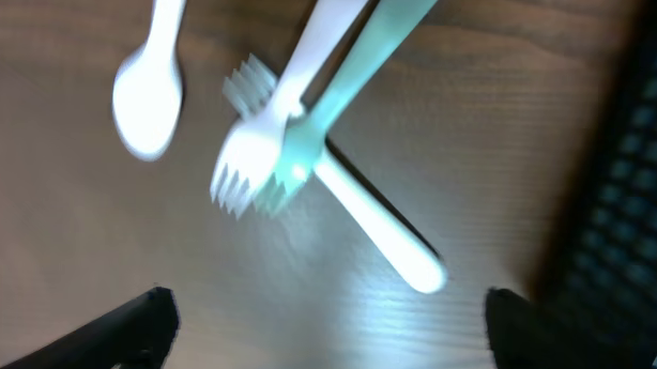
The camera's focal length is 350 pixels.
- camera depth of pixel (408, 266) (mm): 206
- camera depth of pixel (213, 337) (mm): 228
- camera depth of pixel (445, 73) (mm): 170
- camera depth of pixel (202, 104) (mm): 176
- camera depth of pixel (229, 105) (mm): 176
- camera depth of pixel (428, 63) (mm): 168
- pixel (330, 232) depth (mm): 200
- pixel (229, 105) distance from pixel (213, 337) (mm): 153
